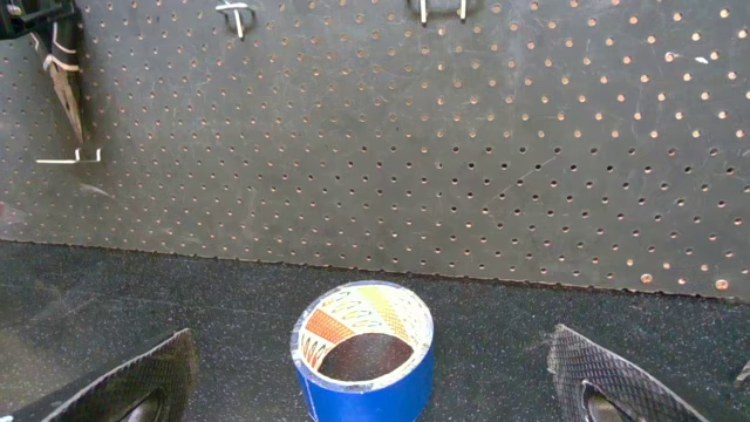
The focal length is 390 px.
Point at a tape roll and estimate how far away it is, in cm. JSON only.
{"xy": [370, 308], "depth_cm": 28.2}
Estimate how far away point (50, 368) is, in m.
0.295
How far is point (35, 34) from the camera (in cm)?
35.6
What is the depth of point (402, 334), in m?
0.286
